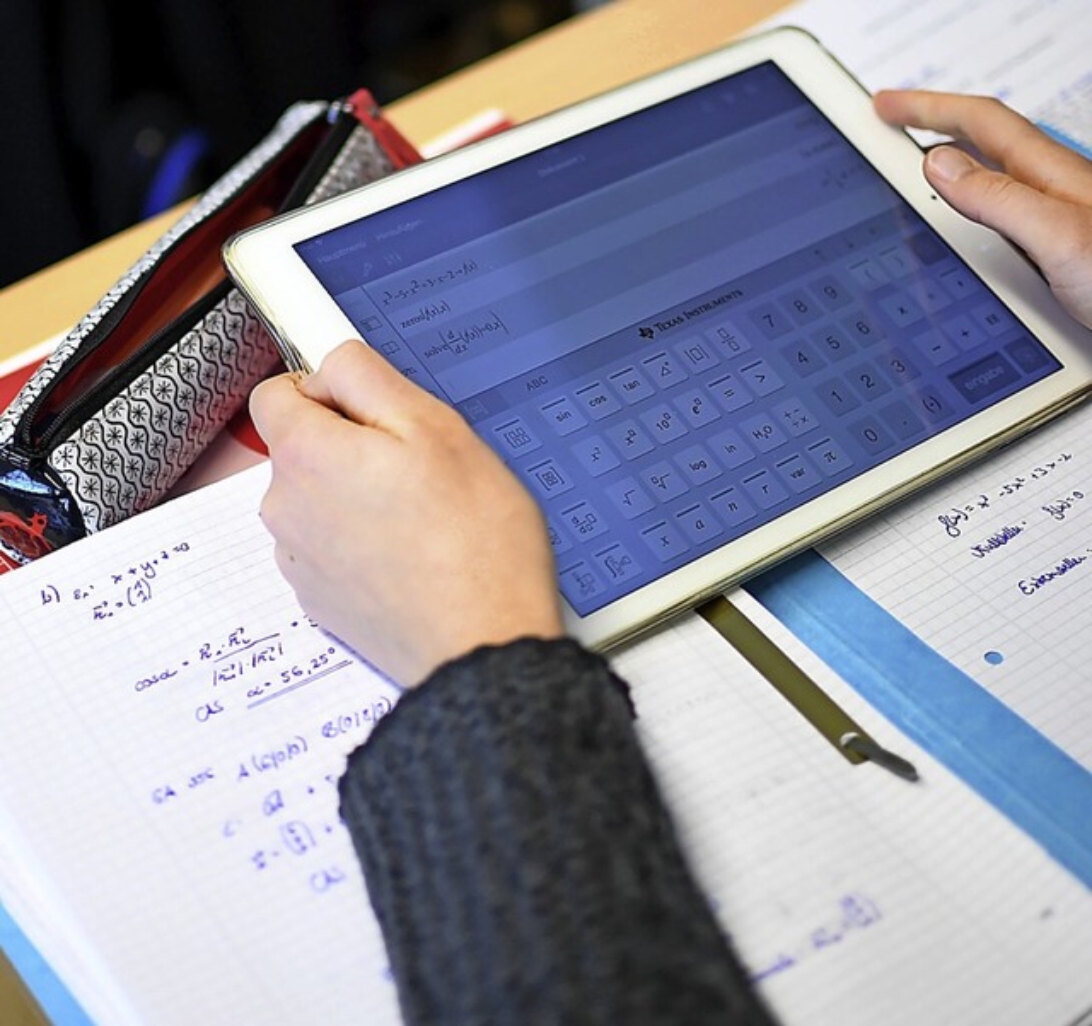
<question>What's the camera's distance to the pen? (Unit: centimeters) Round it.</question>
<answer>60 centimetres</answer>
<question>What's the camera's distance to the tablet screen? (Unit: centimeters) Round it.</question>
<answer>64 centimetres</answer>
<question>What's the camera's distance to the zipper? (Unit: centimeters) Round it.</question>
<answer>66 centimetres</answer>
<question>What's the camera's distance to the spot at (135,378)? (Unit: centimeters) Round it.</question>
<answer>64 centimetres</answer>
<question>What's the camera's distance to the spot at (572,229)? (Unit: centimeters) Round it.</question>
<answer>65 centimetres</answer>
